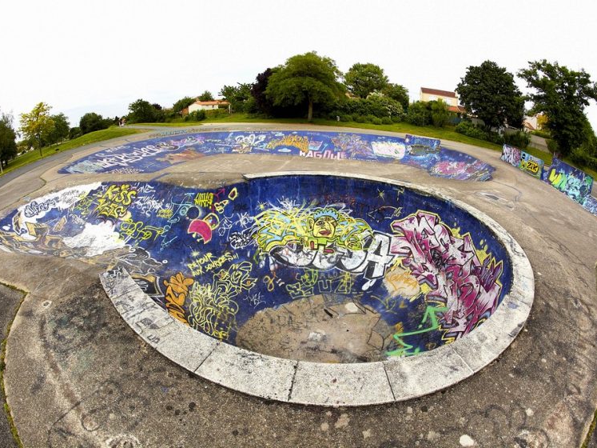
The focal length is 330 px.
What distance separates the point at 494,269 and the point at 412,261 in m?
4.03

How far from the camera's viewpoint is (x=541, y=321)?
823cm

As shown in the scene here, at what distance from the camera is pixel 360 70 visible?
224 ft

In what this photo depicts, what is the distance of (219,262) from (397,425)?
34.3ft

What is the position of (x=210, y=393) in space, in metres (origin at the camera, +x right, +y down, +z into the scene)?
(-1.62, 3.10, 6.05)

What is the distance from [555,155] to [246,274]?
116ft

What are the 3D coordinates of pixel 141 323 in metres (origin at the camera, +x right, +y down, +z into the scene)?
(-3.56, 2.26, 7.46)

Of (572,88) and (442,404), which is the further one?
(572,88)

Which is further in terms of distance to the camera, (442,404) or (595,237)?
(595,237)

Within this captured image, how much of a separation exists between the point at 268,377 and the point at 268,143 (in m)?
24.3

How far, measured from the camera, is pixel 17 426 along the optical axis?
5.56 metres

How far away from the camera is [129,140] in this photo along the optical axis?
96.8 ft

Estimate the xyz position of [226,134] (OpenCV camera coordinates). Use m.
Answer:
(-6.51, -8.05, 29.77)

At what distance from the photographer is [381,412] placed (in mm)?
5818

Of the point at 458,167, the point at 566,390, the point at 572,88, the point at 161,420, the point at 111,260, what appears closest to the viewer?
the point at 161,420

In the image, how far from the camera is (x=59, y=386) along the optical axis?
615 centimetres

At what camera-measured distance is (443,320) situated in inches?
485

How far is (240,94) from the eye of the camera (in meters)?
55.7

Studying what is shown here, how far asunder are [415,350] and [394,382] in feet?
19.4

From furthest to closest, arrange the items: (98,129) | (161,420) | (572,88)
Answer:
(98,129) > (572,88) > (161,420)

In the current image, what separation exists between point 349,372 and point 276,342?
21.2 feet

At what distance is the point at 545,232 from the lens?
45.4 feet

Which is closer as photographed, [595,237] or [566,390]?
[566,390]
